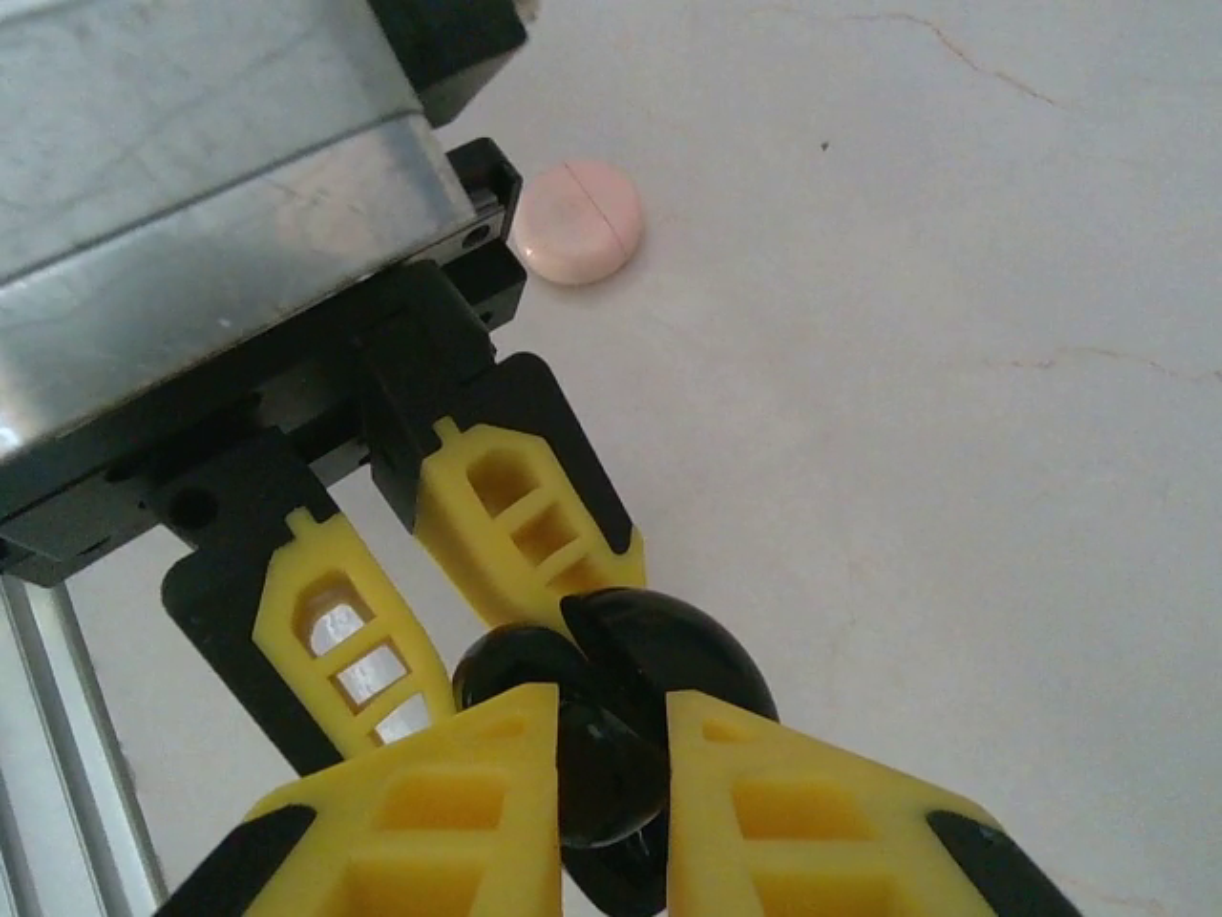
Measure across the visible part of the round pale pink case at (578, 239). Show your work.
True size ~ 4.7 cm
Opposite edges: (578, 161), (578, 285)
Size in pixels = 285 - 161 = 124 px
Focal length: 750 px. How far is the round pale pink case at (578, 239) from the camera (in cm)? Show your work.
Depth = focal length * true size / size in pixels = 750 * 4.7 / 124 = 28.4 cm
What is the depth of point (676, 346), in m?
0.278
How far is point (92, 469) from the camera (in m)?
0.096
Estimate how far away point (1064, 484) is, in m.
0.242
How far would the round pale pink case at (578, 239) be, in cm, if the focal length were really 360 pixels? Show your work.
Depth = focal length * true size / size in pixels = 360 * 4.7 / 124 = 13.6 cm
